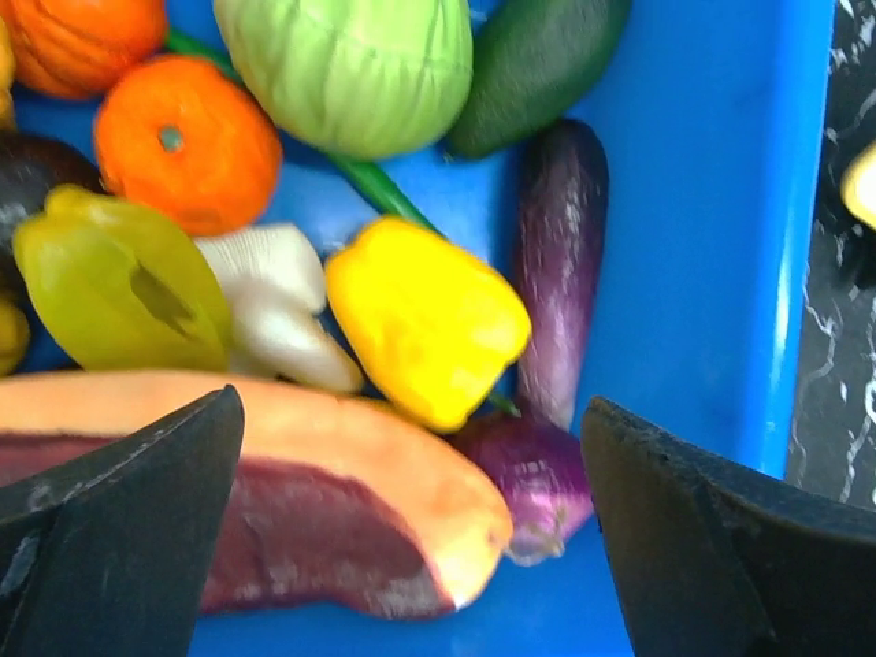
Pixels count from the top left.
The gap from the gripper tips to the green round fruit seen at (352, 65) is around 4.5 inches.
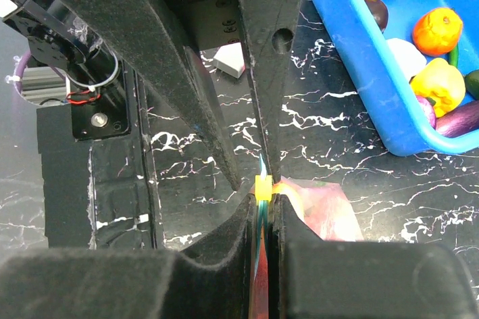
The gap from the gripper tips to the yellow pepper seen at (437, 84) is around 14.2 inches.
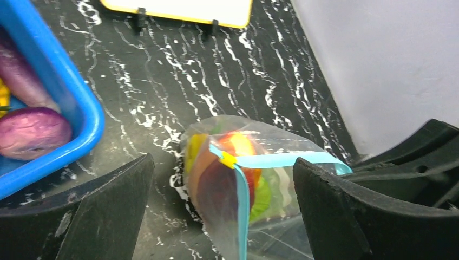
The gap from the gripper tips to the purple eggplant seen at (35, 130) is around 9.5 inches.
